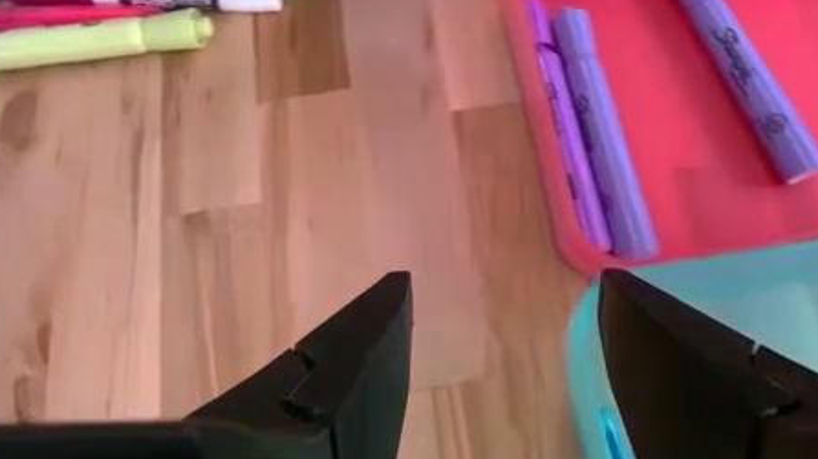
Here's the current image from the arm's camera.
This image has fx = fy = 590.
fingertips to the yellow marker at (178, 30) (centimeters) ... 23
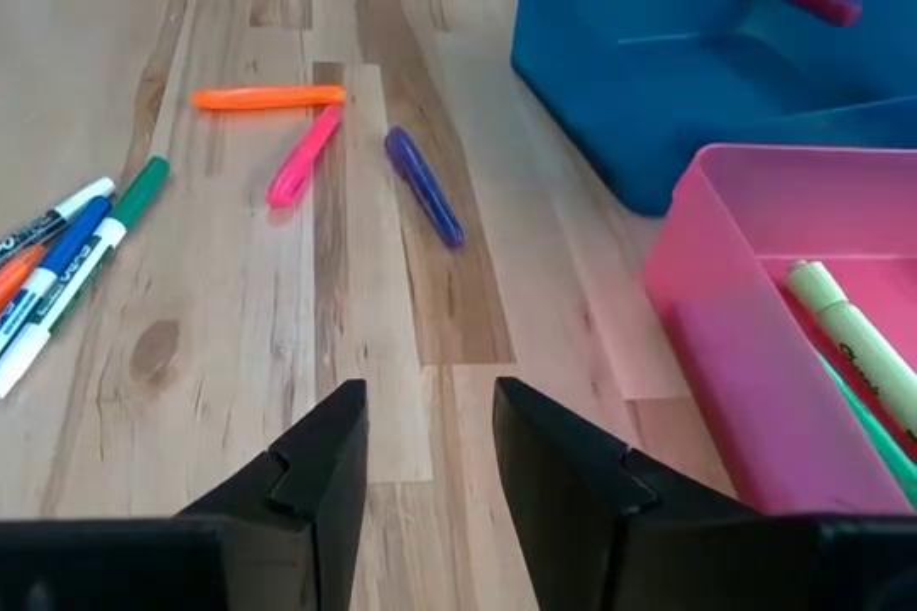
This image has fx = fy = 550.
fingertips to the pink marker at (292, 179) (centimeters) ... 20
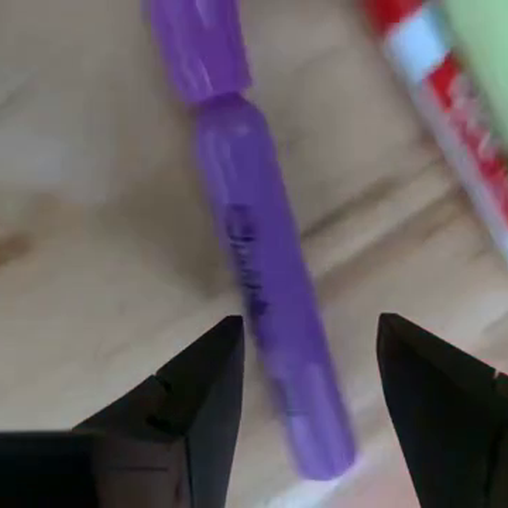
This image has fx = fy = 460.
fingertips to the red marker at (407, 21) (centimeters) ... 7
